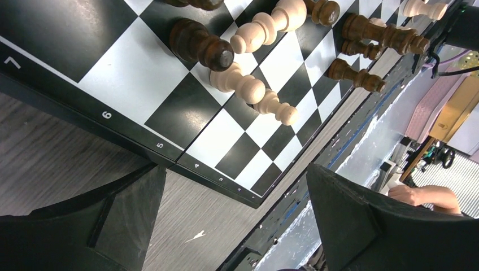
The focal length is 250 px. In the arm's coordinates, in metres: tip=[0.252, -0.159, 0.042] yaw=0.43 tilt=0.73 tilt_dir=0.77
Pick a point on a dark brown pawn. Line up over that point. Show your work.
Dark brown pawn: at (196, 46)
Where the gripper would land: (215, 150)
Gap right in the image ≈ -0.017 m
Gap up in the image ≈ 0.075 m
Image right, in the arm's axes = (cos(yaw), sin(yaw)) = (cos(0.43), sin(0.43)) = (0.909, 0.417)
Image up, in the arm's axes = (-sin(yaw), cos(yaw)) = (-0.417, 0.909)
Move = gap right × image right + gap up × image up = -0.017 × (0.909, 0.417) + 0.075 × (-0.417, 0.909) = (-0.047, 0.061) m
Goal = tip + move = (0.252, -0.159) + (-0.047, 0.061) = (0.205, -0.098) m
Length of the move = √((-0.047)² + 0.061²) = 0.077 m
Lined up before the move (within 0.02 m)? 0.077 ≥ 0.02, so no
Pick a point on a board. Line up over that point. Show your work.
Board: at (85, 52)
Where the gripper would land: (215, 150)
Gap right in the image ≈ -0.053 m
Gap up in the image ≈ 0.076 m
Image right, in the arm's axes = (cos(yaw), sin(yaw)) = (cos(0.43), sin(0.43)) = (0.909, 0.417)
Image up, in the arm's axes = (-sin(yaw), cos(yaw)) = (-0.417, 0.909)
Move = gap right × image right + gap up × image up = -0.053 × (0.909, 0.417) + 0.076 × (-0.417, 0.909) = (-0.080, 0.047) m
Goal = tip + move = (0.252, -0.159) + (-0.080, 0.047) = (0.172, -0.112) m
Length of the move = √((-0.080)² + 0.047²) = 0.093 m
Lined up before the move (within 0.02 m)? 0.093 ≥ 0.02, so no
